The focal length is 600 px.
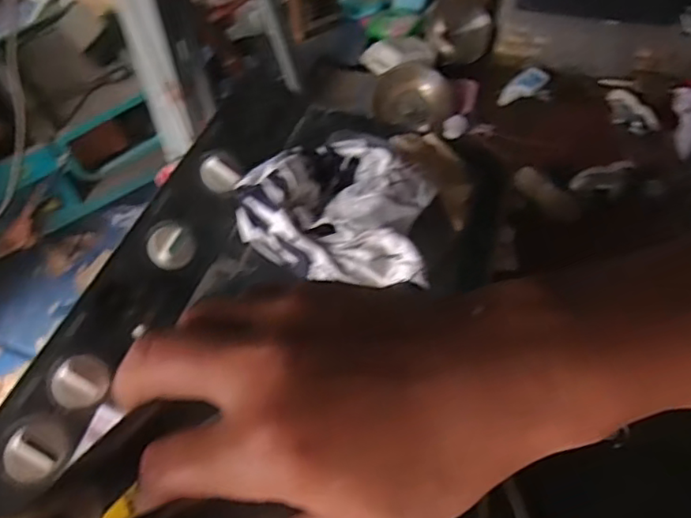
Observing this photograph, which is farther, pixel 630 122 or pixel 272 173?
pixel 630 122

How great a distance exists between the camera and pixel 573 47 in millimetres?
2155

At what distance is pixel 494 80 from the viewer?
7.638 ft

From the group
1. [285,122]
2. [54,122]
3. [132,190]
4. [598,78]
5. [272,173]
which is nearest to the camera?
[272,173]

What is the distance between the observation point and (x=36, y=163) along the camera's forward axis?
151.9 centimetres

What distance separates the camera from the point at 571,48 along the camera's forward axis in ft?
7.082

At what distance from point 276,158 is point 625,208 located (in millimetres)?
1349

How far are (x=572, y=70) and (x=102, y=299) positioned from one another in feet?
6.412

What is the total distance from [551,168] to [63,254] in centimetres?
157.8

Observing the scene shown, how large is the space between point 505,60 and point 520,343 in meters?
2.272

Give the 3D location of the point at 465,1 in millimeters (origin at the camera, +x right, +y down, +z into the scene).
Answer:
(463, -993, 2340)

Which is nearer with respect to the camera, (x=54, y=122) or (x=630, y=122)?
(x=54, y=122)

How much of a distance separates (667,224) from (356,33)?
1.329 m

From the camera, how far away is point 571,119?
2.048m

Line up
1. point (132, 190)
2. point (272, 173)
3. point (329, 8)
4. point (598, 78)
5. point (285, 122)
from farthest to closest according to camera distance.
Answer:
point (329, 8) → point (598, 78) → point (132, 190) → point (285, 122) → point (272, 173)

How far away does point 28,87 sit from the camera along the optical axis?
1.645 metres

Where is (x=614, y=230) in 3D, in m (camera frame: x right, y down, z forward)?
(0.833, -0.087, 1.889)

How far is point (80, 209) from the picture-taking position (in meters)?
1.847

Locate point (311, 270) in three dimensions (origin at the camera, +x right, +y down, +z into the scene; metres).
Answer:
(-0.048, 0.016, 0.840)

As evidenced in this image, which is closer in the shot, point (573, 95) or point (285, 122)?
point (285, 122)

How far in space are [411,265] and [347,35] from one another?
69.85 inches

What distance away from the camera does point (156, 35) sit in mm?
962

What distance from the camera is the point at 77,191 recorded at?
69.78 inches
